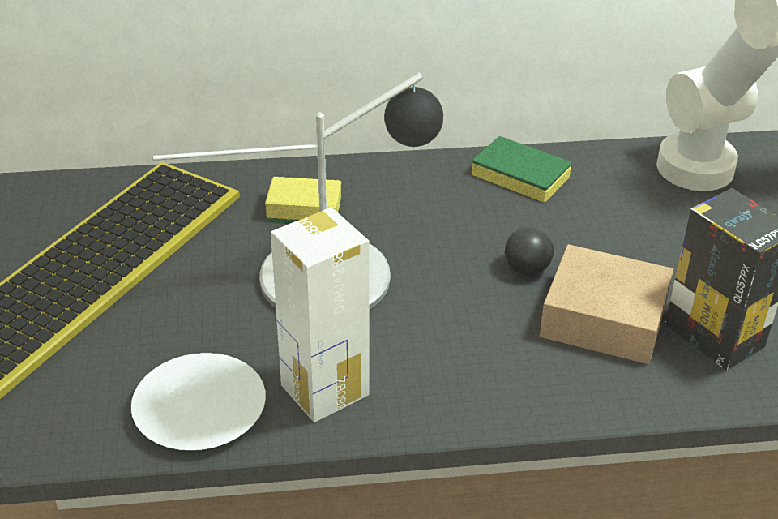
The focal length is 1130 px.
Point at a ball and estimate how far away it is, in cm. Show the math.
Location: (413, 117)
Opposite edges: (389, 132), (439, 102)
Size in pixels = sqrt((439 - 389)^2 + (132 - 102)^2) = 58 px
Real size ≈ 6.4 cm
Distance = focal length * real size / size in pixels = 1130 * 6.4 / 58 = 124.7 cm
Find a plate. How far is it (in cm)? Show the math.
Location: (198, 401)
Opposite edges: (131, 408), (264, 394)
Size in pixels = sqrt((264 - 131)^2 + (408 - 394)^2) = 134 px
Real size ≈ 13.9 cm
Distance = focal length * real size / size in pixels = 1130 * 13.9 / 134 = 117.2 cm
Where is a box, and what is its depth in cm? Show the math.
Location: (322, 311)
Opposite edges: (276, 318), (368, 311)
Size in pixels = sqrt((368 - 276)^2 + (318 - 311)^2) = 92 px
Real size ≈ 9.6 cm
Distance = focal length * real size / size in pixels = 1130 * 9.6 / 92 = 117.9 cm
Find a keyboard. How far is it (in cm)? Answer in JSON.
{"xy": [100, 263], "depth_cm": 135.8}
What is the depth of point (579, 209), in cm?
148.2
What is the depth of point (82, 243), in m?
1.388
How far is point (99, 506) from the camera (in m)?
2.242
